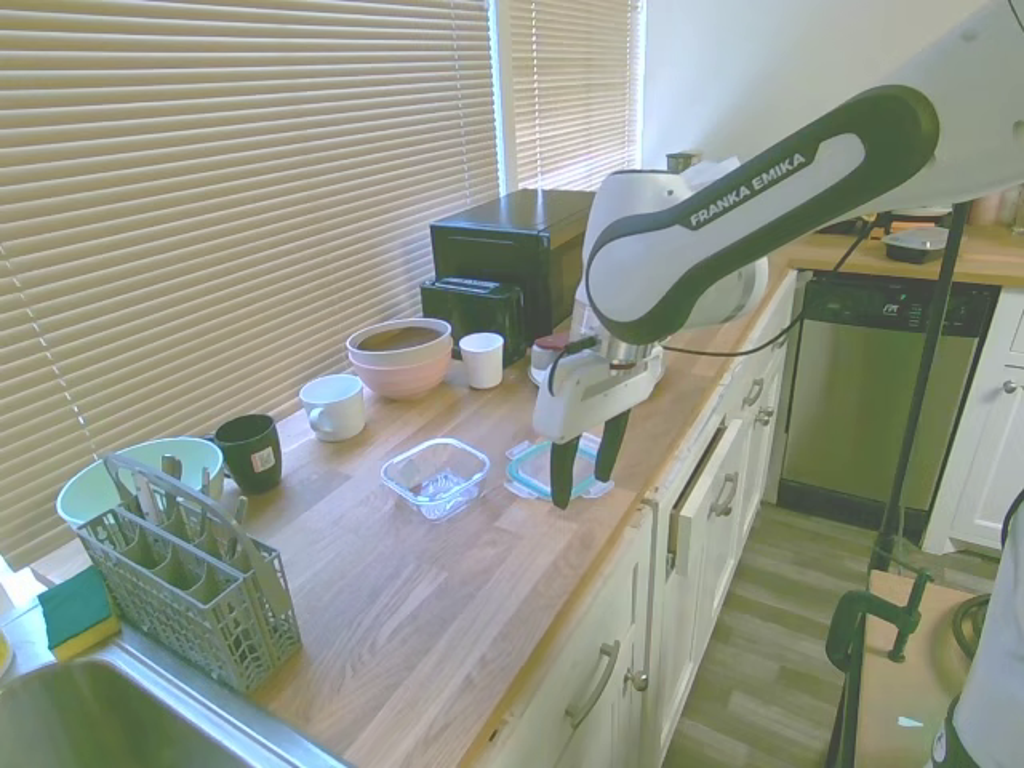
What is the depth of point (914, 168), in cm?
37.6
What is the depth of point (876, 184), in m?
0.382
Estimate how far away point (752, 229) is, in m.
0.426
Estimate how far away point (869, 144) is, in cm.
37.7
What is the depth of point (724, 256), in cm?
44.0
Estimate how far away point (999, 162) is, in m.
0.374
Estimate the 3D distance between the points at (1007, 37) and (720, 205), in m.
0.171
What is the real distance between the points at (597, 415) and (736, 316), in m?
0.175
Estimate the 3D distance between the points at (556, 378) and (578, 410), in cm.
4.7
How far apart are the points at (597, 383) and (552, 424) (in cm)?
7.0
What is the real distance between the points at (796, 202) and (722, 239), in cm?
5.2
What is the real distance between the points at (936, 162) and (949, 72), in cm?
5.1
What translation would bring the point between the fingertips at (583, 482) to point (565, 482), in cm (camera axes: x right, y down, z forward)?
-2.5, -0.8, -5.1
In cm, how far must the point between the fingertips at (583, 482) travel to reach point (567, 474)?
6.5
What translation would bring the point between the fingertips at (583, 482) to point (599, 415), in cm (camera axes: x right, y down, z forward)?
0.9, -8.1, -6.9
